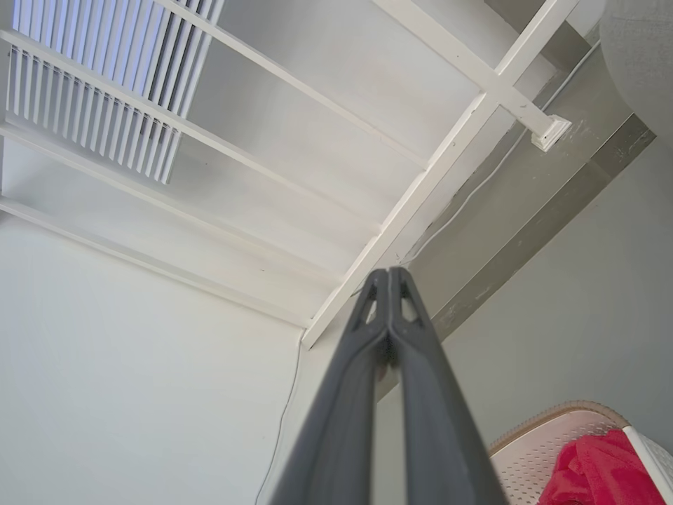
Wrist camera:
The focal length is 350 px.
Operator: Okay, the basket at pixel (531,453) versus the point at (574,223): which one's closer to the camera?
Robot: the basket at pixel (531,453)
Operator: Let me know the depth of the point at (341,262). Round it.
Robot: 113 cm
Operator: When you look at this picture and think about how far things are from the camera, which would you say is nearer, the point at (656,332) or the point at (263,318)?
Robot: the point at (656,332)
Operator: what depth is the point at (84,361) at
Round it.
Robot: 89 cm
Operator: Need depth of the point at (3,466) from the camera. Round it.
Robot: 82 cm
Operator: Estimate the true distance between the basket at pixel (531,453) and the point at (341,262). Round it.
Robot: 79 cm
